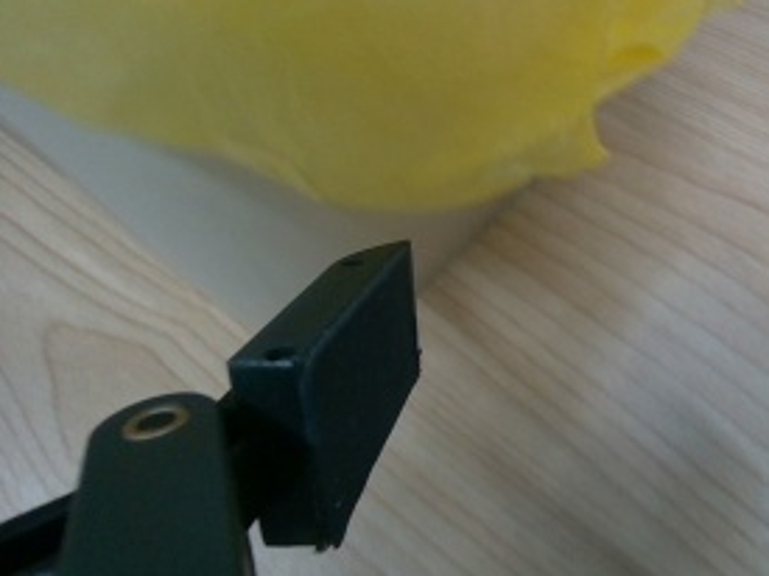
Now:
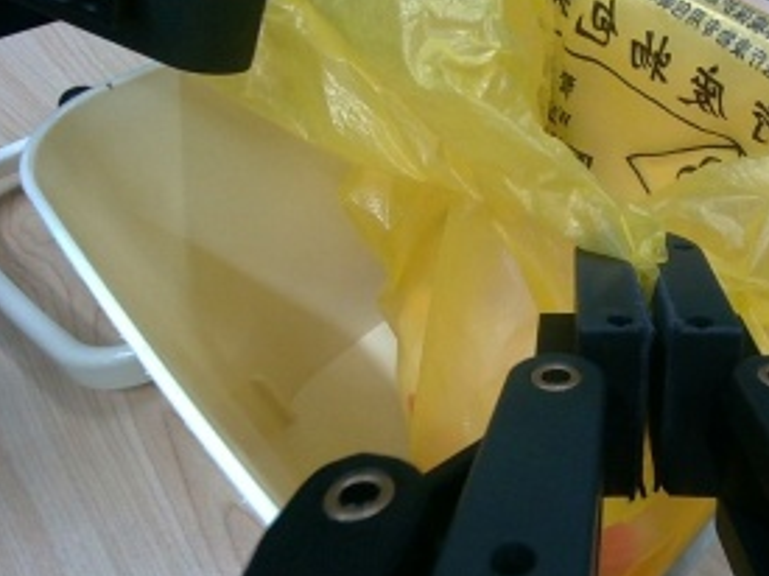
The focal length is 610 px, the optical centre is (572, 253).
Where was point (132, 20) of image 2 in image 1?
moved
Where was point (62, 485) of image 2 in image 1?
out of view
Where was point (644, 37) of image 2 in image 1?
out of view
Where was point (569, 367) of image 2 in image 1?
on the gripper
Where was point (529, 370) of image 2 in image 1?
on the gripper
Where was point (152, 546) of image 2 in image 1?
out of view
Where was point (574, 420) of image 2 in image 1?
on the gripper
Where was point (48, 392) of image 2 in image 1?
out of view
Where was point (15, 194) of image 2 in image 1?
out of view
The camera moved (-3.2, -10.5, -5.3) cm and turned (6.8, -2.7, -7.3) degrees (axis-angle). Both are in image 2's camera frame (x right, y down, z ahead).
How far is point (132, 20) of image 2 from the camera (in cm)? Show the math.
Match in image 1: it moved, so can't triangulate
Estimated depth ≈ 10.2 cm
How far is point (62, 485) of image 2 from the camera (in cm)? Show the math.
Match in image 1: out of view, so can't triangulate
Estimated depth ≈ 21.7 cm
